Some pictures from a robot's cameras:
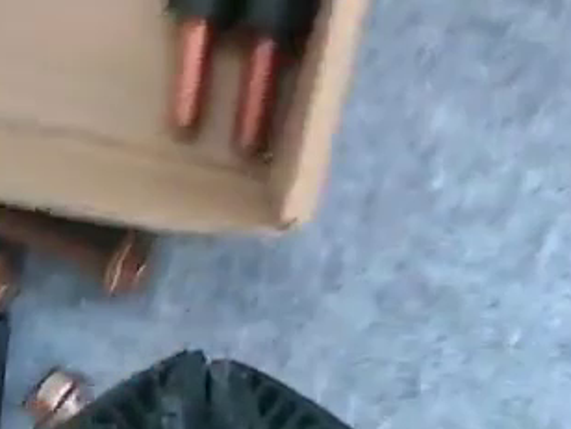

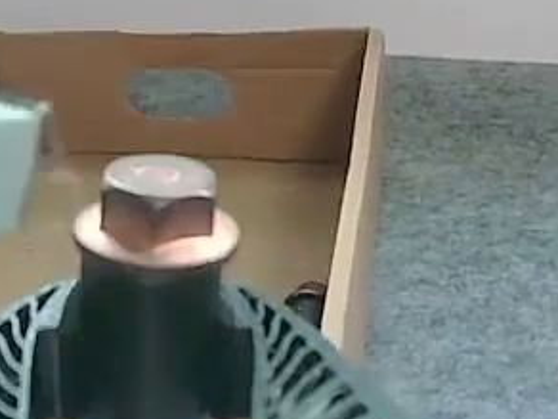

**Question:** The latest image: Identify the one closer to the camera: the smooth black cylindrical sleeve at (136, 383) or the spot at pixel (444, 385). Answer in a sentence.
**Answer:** Comparing the smooth black cylindrical sleeve at (136, 383) with the spot at pixel (444, 385), the nearer to the camera is the smooth black cylindrical sleeve at (136, 383).

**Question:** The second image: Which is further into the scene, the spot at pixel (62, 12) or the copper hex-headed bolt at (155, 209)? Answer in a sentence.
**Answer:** Comparing the copper hex-headed bolt at (155, 209) and the spot at pixel (62, 12), the more distant object is the spot at pixel (62, 12).

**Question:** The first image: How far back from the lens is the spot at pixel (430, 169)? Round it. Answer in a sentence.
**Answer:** The depth of the spot at pixel (430, 169) is 0.23 m.

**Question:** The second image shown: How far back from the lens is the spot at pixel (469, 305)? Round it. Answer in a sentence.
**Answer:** The z-distance from the camera to the spot at pixel (469, 305) is 0.32 m.

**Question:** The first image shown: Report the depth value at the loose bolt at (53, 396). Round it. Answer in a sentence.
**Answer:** Measured from the camera, the loose bolt at (53, 396) is 0.23 m away.

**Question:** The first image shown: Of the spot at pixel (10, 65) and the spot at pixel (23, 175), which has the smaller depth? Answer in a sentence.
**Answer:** Out of the spot at pixel (10, 65) and the spot at pixel (23, 175), closest to the camera is the spot at pixel (23, 175).

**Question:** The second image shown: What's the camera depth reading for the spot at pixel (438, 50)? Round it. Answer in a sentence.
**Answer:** From the lens, the spot at pixel (438, 50) is about 0.46 m away.

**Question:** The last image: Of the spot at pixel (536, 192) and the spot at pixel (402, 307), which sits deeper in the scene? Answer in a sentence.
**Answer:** Of the spot at pixel (536, 192) and the spot at pixel (402, 307), the one sitting further away is the spot at pixel (536, 192).

